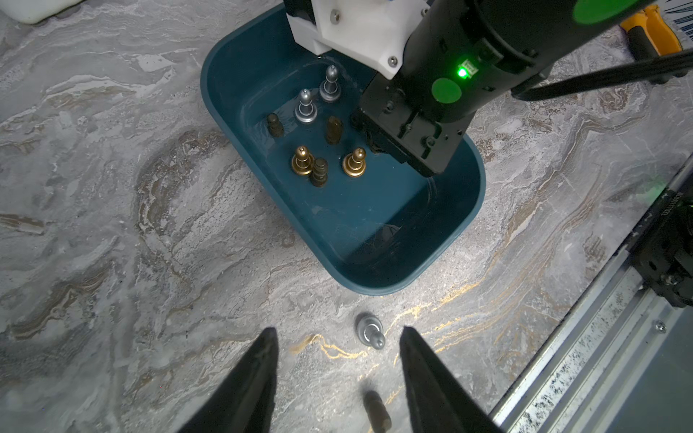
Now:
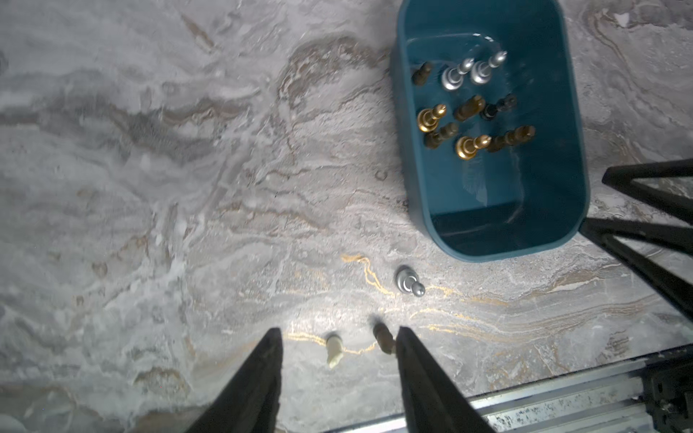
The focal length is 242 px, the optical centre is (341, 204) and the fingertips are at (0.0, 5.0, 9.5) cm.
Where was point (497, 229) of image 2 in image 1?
[429, 217]
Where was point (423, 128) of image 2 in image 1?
[304, 173]
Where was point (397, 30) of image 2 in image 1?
[209, 109]
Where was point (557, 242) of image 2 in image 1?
[478, 201]
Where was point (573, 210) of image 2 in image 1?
[471, 167]
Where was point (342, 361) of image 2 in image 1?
out of view
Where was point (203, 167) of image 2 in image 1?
[88, 360]
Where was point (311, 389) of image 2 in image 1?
out of view
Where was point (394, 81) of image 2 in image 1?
[240, 153]
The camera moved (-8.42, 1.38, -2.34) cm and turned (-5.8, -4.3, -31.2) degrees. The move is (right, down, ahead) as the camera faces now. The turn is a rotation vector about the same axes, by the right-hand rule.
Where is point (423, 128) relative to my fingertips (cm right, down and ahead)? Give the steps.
Match in image 1: (304, 173)
Lens distortion: small
Corrected for the turn = (304, 173) rotated by (5.8, 4.3, 31.2) degrees = (349, 139)
Shift in x = 349 − 423 = -74 px
Pixels from centre = 349 − 341 = 8 px
Depth = (focal length × move right − pixels from centre × move ahead) ÷ shift = (242 × (-8.42) − 8 × (-2.34)) ÷ (-74) = (-2037.64 − (-18.72)) ÷ (-74) = -2018.92 ÷ (-74) = 27.3 cm
Right of the camera ≈ 9.3 cm
Down from the camera ≈ -8.0 cm
Offset = (right, down, depth) − fingertips = (9.3, -8.0, 27.3) − (0.0, 5.0, 9.5) = (9.3, -13.0, 17.8) cm
Is that point where the fingertips would close? no
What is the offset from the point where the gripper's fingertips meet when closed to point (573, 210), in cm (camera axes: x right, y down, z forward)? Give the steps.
Match in image 1: (471, 167)
Lens distortion: small
Corrected for the turn = (471, 167) rotated by (5.8, 4.3, 31.2) degrees = (503, 223)
Shift in x = 503 − 573 = -70 px
Pixels from centre = 503 − 341 = 162 px
Depth = (focal length × move right − pixels from centre × move ahead) ÷ shift = (242 × (-8.42) − 162 × (-2.34)) ÷ (-70) = (-2037.64 − (-379.08)) ÷ (-70) = -1658.56 ÷ (-70) = 23.7 cm
Right of the camera = (x − centre x) × depth ÷ focal length = (573 − 341) × 23.7 ÷ 242 = 22.7 cm
Down from the camera = (y − centre y) × depth ÷ focal length = (210 − 204) × 23.7 ÷ 242 = 0.6 cm
Offset = (right, down, depth) − fingertips = (22.7, 0.6, 23.7) − (0.0, 5.0, 9.5) = (22.7, -4.4, 14.2) cm
Is that point where the fingertips would close? no
